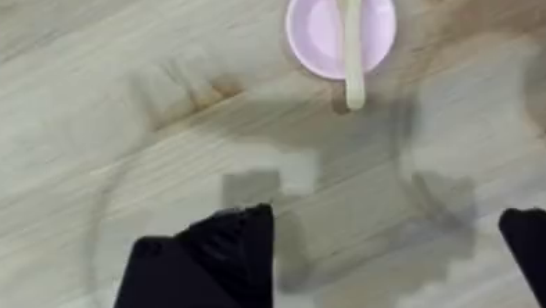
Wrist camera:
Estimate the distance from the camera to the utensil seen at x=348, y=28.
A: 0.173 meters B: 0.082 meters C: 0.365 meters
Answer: C
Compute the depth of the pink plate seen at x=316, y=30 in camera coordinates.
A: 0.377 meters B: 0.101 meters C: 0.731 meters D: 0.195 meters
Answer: A
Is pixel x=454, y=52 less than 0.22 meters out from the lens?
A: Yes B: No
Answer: B
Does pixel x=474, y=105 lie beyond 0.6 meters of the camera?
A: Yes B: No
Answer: B
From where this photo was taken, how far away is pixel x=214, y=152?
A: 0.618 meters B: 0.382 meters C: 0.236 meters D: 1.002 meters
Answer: B
